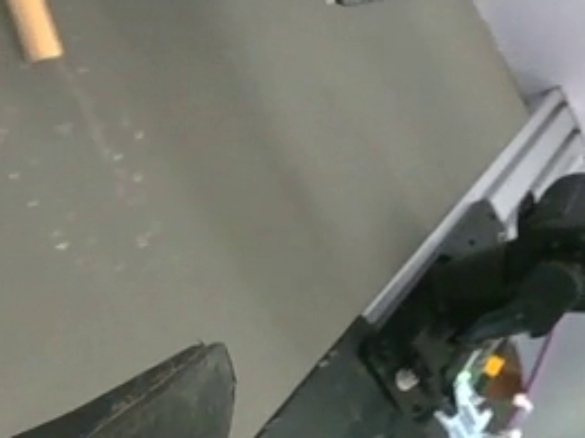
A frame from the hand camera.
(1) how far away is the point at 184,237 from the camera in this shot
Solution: roughly 18 inches
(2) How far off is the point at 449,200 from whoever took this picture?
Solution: roughly 25 inches
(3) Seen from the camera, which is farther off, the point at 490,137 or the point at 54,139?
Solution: the point at 490,137
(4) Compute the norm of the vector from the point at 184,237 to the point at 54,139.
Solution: roughly 3 inches
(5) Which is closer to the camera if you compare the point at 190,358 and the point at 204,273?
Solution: the point at 190,358
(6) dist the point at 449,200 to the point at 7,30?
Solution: roughly 13 inches
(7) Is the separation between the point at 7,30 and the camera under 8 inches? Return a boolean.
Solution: false
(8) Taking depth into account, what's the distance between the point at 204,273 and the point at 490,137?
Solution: roughly 13 inches
